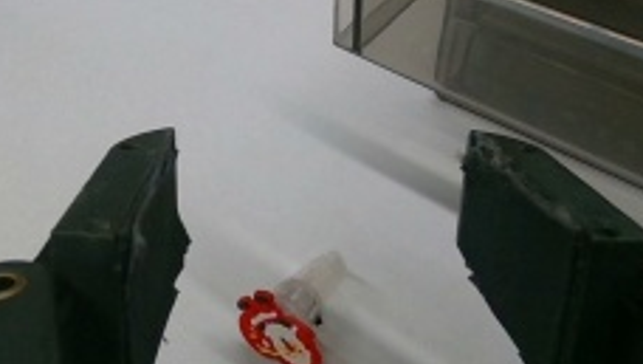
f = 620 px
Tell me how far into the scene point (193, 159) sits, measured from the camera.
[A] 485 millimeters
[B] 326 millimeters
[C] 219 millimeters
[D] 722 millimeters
C
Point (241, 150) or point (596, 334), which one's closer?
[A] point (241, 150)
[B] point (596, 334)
B
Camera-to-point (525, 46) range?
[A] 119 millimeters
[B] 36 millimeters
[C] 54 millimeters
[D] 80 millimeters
A
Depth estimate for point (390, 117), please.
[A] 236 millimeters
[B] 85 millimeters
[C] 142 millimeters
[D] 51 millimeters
A
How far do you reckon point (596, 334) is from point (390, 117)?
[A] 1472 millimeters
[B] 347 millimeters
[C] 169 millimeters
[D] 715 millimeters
C
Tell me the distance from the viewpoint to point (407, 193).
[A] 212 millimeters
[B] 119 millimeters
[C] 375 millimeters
A
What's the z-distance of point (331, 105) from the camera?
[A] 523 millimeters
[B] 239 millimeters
B
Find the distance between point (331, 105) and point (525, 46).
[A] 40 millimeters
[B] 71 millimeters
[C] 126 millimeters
C
